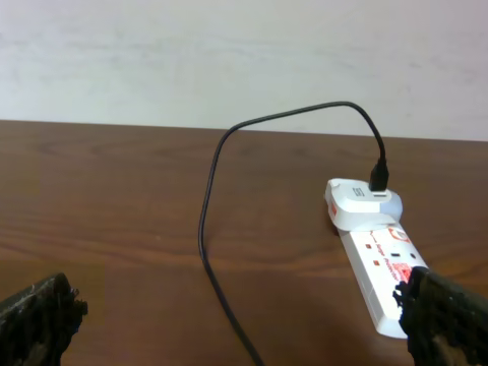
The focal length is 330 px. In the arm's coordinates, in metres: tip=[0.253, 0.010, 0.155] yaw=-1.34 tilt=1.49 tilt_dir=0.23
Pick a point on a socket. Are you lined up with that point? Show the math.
Socket: pixel (379, 258)
Going straight down, the gripper lands: below the image
Gap right in the image ≈ 0.135 m
Gap up in the image ≈ 0.161 m
Image right, in the arm's axes = (cos(yaw), sin(yaw)) = (cos(-1.34), sin(-1.34)) = (0.229, -0.973)
Image up, in the arm's axes = (-sin(yaw), cos(yaw)) = (0.973, 0.229)
Move = gap right · image right + gap up · image up = 0.135 · (0.229, -0.973) + 0.161 · (0.973, 0.229) = (0.188, -0.094) m
Target = tip + move = (0.253, 0.010) + (0.188, -0.094) = (0.441, -0.084) m
Distance to move = √(0.188² + (-0.094)²) = 0.210 m
Lined up (within 0.02 m)? 0.210 ≥ 0.02, so no
